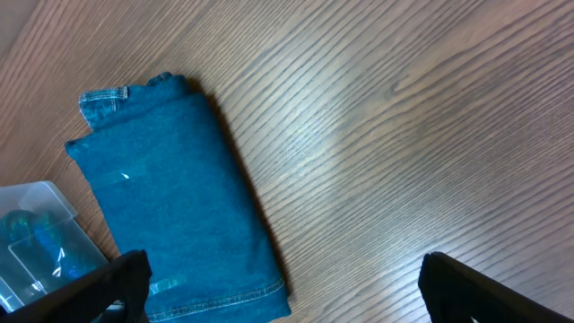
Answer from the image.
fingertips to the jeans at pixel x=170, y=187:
10.2 inches
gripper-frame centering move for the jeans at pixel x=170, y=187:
5.0 inches left; 3.5 inches down
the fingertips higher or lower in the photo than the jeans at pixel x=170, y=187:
lower
